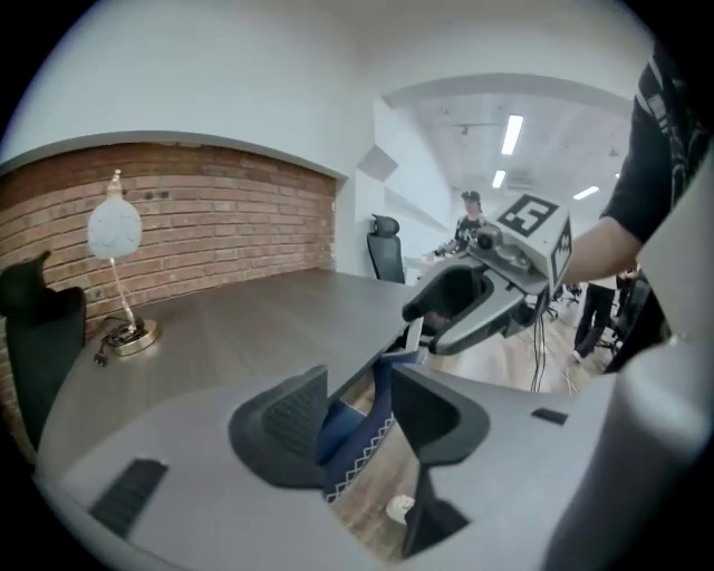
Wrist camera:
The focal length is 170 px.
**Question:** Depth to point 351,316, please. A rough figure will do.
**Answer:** 47 cm

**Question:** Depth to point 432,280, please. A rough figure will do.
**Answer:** 18 cm

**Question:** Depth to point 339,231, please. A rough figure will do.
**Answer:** 122 cm

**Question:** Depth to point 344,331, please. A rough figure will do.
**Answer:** 39 cm

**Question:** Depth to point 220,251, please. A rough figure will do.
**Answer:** 66 cm

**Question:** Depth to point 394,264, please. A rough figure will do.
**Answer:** 134 cm

